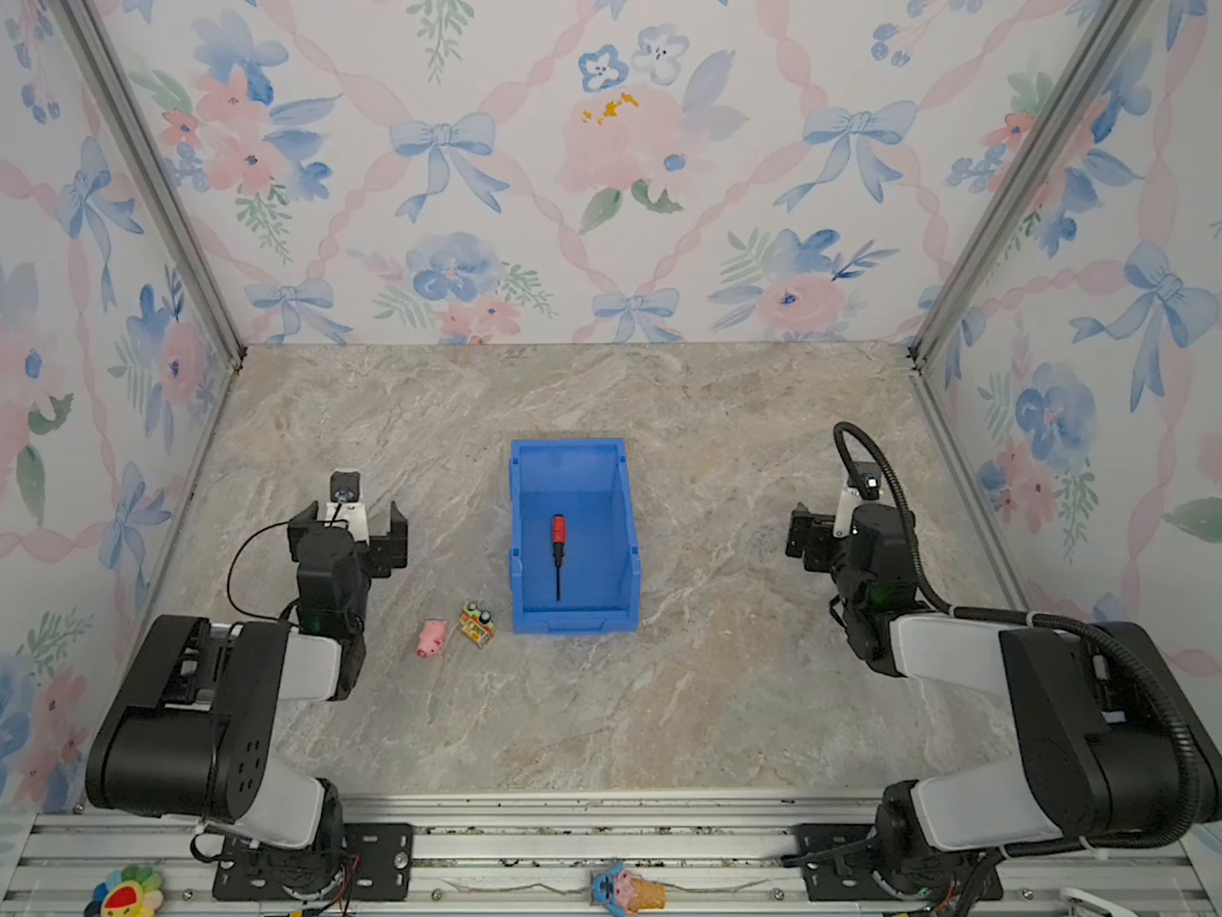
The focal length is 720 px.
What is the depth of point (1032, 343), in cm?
100.5
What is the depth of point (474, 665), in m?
0.890
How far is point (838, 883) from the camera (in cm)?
74.0
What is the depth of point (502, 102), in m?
0.938
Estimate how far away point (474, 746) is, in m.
0.833
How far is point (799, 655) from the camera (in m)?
0.899
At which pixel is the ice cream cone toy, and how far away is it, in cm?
(623, 892), 71.2 cm
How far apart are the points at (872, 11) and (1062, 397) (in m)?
0.542
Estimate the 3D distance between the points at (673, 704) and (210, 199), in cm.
92.5
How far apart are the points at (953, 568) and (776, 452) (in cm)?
27.7
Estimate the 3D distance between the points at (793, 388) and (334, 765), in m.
0.865
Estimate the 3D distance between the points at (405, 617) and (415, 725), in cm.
13.7
